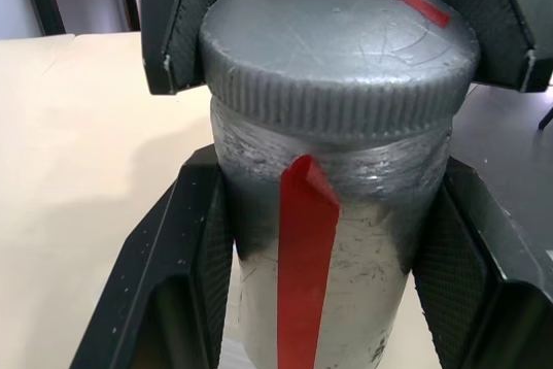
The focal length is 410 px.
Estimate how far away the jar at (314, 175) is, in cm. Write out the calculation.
True size ≈ 3.9 cm
Edges: (228, 188), (448, 155)
Apparent size = √((448 − 228)² + (188 − 155)²) = 222 px
Distance from the camera = focal length × true size ÷ apparent size = 410 × 3.9 ÷ 222 = 7.2 cm
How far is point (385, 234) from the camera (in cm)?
6.9
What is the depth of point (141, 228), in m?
0.066
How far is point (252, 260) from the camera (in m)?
0.079
